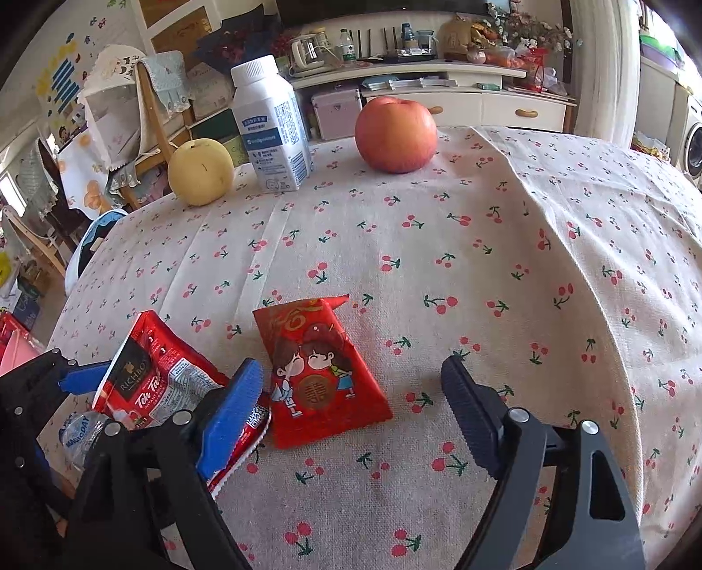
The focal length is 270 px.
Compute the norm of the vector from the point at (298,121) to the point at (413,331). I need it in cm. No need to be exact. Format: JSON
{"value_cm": 21}
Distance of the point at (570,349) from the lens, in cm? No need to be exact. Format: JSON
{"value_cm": 11}
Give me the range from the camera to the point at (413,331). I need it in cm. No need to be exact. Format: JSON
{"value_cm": 14}
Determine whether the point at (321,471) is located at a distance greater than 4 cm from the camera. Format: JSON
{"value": true}
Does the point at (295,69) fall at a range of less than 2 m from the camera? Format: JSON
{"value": true}
